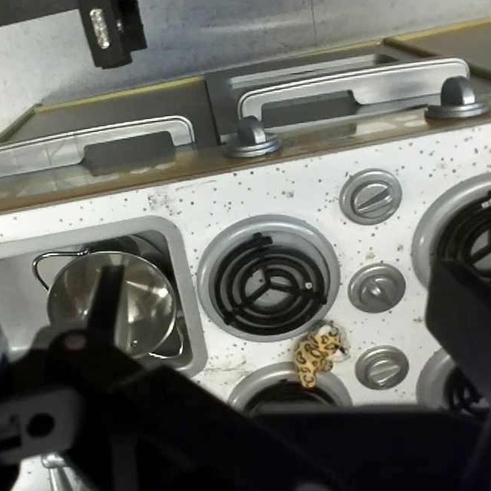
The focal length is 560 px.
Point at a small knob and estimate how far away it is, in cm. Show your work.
Pixel: (379, 366)
Endpoints: (356, 368), (408, 368)
Size in pixels = 408 − 356 = 52 px
Actual size ≈ 4.9 cm
Depth = focal length × actual size ÷ size in pixels = 560 × 4.9 ÷ 52 = 52.8 cm
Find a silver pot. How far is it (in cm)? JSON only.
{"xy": [153, 325], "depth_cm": 12.8}
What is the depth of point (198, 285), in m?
0.52
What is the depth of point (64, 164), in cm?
60.6
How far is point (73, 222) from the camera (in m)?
0.50
